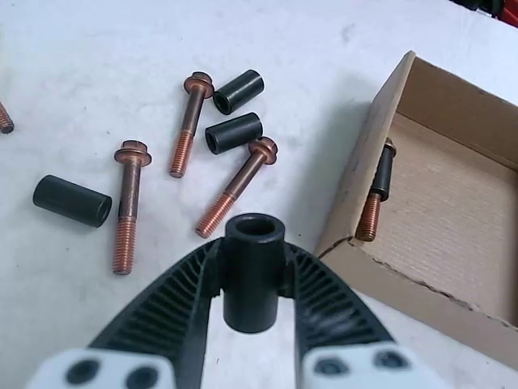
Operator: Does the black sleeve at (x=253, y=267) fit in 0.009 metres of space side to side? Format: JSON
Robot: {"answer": false}
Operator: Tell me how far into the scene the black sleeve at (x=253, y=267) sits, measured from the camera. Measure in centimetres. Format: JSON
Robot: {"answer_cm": 11.7}
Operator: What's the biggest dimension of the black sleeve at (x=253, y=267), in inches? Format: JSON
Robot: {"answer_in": 1.6}
